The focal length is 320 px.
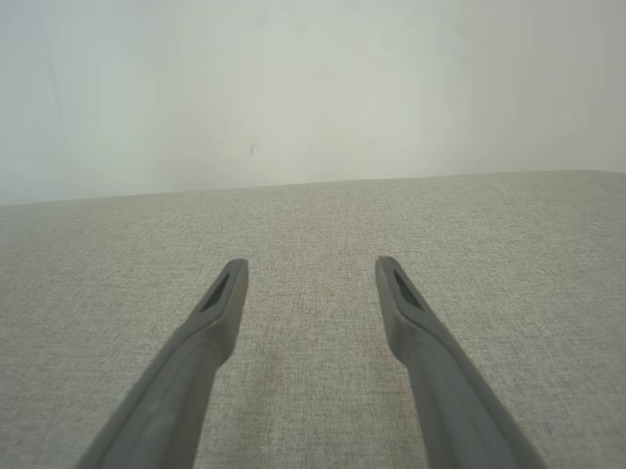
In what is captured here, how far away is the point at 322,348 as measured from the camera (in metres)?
0.14

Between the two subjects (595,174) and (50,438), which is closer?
(50,438)

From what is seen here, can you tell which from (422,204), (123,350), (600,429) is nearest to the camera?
(600,429)

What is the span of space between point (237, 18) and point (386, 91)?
218mm

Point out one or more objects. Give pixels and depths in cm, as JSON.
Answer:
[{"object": "white wall", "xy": [297, 85], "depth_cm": 46.0}]

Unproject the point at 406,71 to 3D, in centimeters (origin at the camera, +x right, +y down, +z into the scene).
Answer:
(12.8, -22.2, 44.3)

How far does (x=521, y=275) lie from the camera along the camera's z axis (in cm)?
17.9

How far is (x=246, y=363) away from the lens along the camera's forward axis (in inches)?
5.53

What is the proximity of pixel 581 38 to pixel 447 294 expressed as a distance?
47.4cm

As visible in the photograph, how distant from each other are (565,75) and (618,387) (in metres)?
0.48

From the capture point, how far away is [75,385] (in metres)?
0.14

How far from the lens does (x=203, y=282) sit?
193 millimetres

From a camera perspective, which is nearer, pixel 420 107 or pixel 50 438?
pixel 50 438

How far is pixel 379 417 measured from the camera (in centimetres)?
11.5

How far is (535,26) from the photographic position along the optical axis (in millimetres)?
410

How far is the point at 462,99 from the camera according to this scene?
45.4 centimetres

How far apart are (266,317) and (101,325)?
0.293 ft

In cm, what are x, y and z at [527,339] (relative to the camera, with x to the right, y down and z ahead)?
(10.1, 4.9, 14.0)
